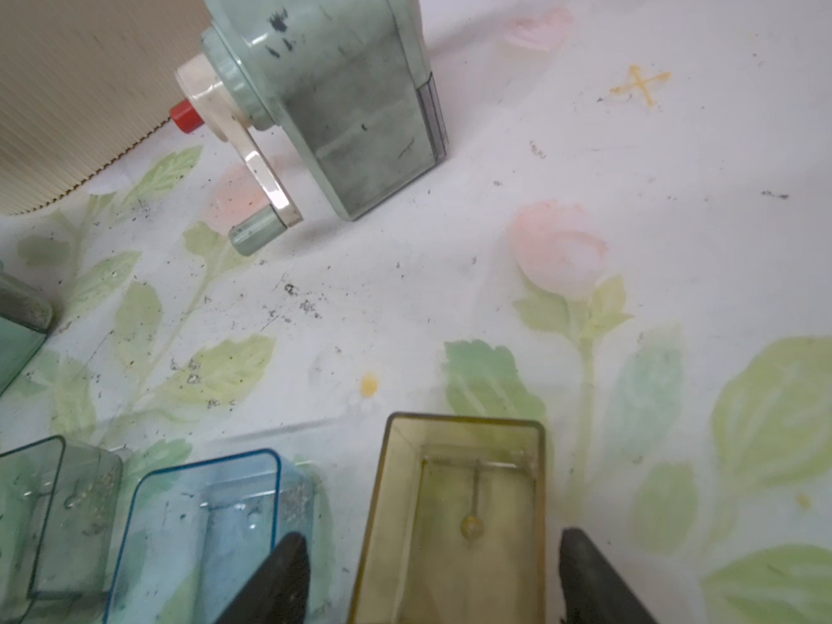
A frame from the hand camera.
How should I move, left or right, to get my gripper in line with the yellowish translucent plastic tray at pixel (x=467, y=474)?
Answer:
I'd say right.
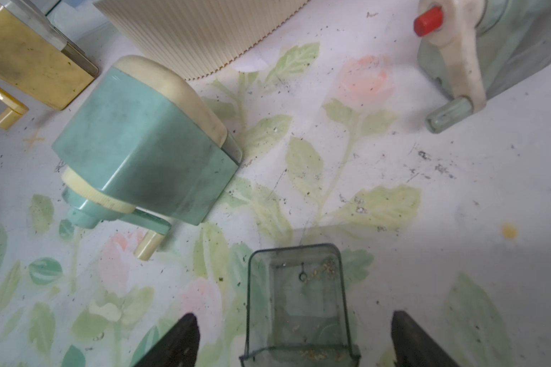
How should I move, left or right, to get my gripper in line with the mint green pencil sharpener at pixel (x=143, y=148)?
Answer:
I'd say left.
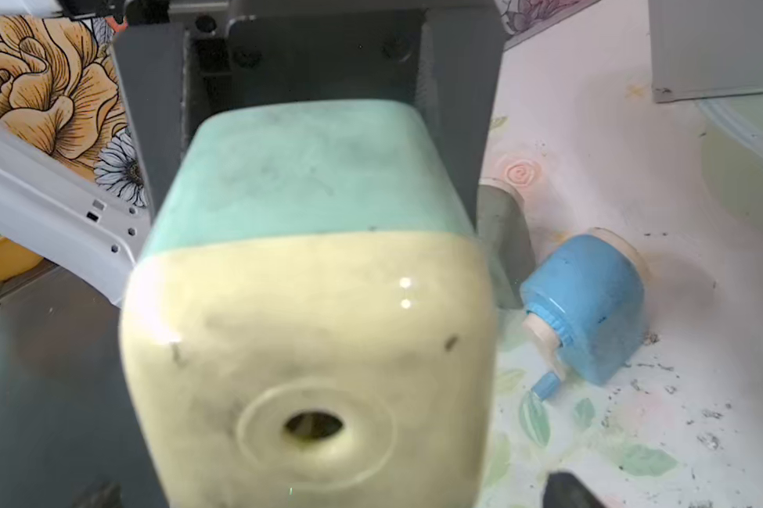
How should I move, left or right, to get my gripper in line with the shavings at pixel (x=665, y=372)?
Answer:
I'd say right.
